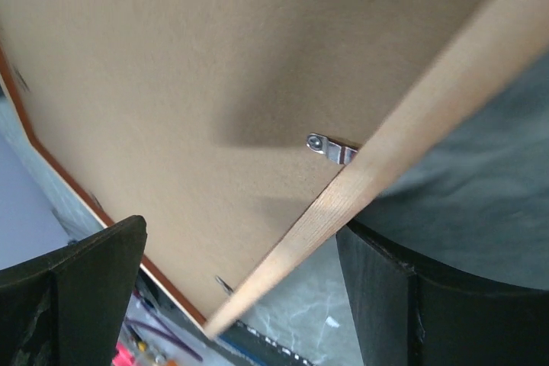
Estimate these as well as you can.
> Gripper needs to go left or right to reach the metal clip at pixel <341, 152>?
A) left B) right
B
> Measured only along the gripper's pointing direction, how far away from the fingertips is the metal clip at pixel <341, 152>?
0.6 centimeters
